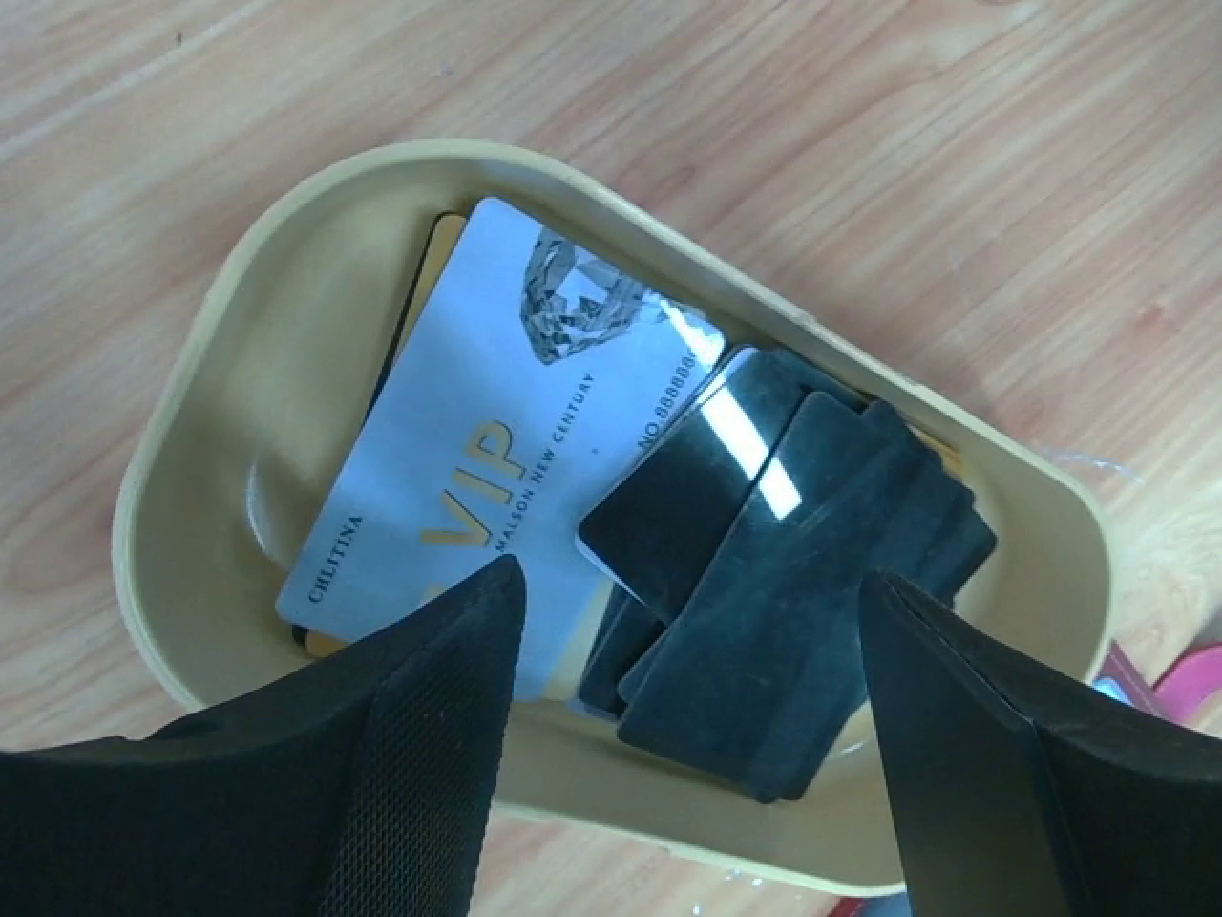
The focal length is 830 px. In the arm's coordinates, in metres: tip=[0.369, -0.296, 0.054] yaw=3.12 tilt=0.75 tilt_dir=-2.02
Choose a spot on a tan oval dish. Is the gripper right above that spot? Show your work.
Tan oval dish: at (260, 411)
Going straight down, the gripper lands at: (653, 536)
Gap right in the image ≈ -0.072 m
Gap up in the image ≈ 0.026 m
Image right, in the arm's axes = (cos(yaw), sin(yaw)) = (cos(3.12), sin(3.12)) = (-1.000, 0.022)
Image up, in the arm's axes = (-sin(yaw), cos(yaw)) = (-0.022, -1.000)
Move = gap right * image right + gap up * image up = -0.072 * (-1.000, 0.022) + 0.026 * (-0.022, -1.000) = (0.071, -0.028) m
New position = tip + move = (0.369, -0.296) + (0.071, -0.028) = (0.440, -0.324) m
Length of the move = sqrt(0.071^2 + (-0.028)^2) = 0.076 m
Lined up (within 0.02 m)? 0.076 >= 0.02, so no
